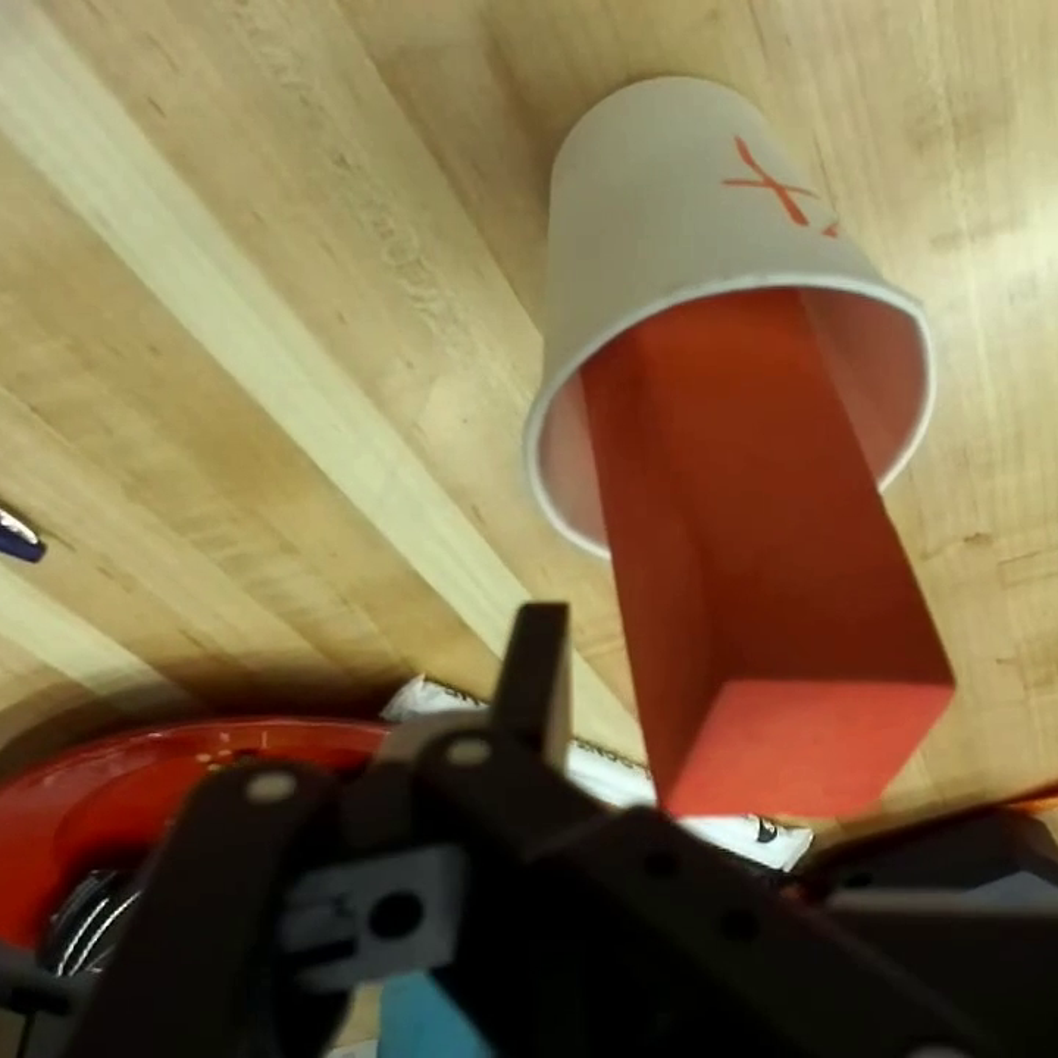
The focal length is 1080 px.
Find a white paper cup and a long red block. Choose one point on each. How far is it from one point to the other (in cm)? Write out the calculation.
White paper cup: at (692, 218), depth ≈ 19.3 cm
Long red block: at (791, 670), depth ≈ 14.4 cm
Gap across the image ≈ 7.5 cm
Depth gap = 19.3 - 14.4 = 4.9 cm
Total distance = √(gap across the image² + depth gap²) = √(7.5² + 4.9²) = 9.0 cm
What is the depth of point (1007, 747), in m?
0.52
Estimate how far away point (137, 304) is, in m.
0.27
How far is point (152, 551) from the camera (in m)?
0.33
